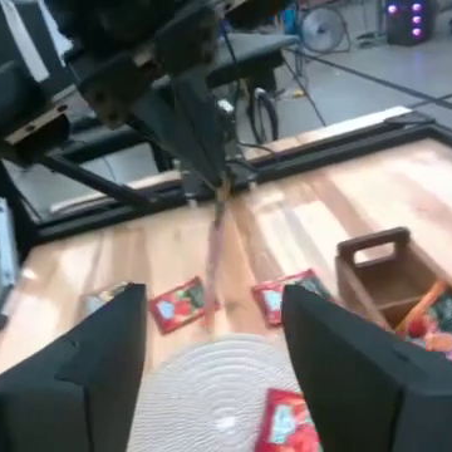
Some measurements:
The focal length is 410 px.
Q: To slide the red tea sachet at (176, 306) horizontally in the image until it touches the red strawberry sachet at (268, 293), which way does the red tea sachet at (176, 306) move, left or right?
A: right
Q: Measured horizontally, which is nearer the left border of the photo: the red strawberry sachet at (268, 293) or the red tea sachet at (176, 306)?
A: the red tea sachet
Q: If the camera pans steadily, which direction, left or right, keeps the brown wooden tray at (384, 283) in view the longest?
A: right
